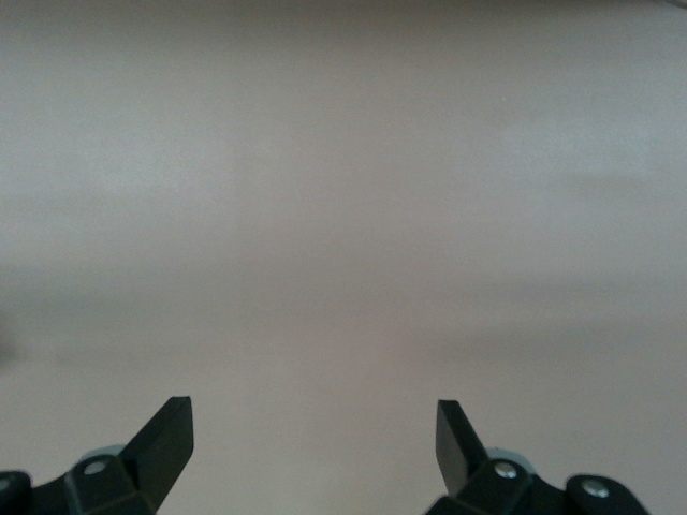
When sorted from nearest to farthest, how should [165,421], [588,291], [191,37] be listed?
[165,421], [191,37], [588,291]

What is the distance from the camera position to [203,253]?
1.854 ft

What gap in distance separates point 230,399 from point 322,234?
0.272 m

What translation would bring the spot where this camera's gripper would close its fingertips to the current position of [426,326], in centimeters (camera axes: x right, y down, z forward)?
(12.3, 3.4, 41.4)

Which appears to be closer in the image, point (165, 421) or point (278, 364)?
point (165, 421)

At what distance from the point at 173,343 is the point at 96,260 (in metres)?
0.156

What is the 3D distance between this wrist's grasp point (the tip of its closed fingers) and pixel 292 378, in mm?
443

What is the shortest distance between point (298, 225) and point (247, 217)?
70 mm

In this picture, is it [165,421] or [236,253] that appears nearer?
[165,421]

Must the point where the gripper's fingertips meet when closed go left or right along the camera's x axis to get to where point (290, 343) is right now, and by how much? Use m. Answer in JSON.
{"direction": "left", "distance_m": 0.067}

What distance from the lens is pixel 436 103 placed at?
1.766 ft

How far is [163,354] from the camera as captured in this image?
0.584 m

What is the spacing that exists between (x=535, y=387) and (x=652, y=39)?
48.4cm

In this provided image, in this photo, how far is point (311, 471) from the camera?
0.607 m

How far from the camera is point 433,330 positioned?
22.75 inches

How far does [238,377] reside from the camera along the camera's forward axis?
0.588 metres

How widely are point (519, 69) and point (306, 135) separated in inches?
11.33

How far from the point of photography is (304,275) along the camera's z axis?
22.38 inches

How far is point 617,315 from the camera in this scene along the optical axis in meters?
0.574

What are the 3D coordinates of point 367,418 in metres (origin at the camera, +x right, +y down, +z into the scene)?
(0.031, 0.230, 0.595)

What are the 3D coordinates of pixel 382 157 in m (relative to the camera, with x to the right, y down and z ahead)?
(0.048, -0.134, 0.548)

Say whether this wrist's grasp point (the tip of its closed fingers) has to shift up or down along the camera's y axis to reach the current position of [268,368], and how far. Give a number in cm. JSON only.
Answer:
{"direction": "down", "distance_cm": 9.5}

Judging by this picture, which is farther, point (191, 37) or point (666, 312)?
point (666, 312)

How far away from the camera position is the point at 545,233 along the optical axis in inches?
22.03

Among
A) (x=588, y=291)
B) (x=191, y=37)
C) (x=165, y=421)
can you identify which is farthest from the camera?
(x=588, y=291)

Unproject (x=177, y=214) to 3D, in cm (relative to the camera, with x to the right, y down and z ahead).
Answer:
(-22.7, -6.1, 55.8)

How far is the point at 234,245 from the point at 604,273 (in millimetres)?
508
